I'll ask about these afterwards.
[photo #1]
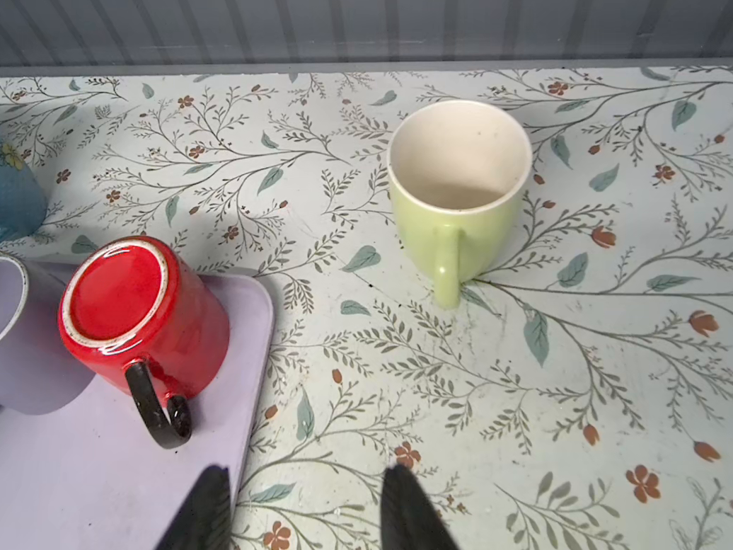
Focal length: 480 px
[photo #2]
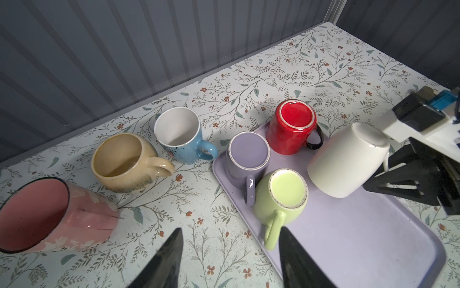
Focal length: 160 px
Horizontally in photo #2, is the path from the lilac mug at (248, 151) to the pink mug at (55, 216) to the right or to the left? Left
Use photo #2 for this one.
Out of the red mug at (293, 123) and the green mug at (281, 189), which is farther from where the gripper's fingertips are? The red mug
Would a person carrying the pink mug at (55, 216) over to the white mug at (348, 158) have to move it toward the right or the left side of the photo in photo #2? Right
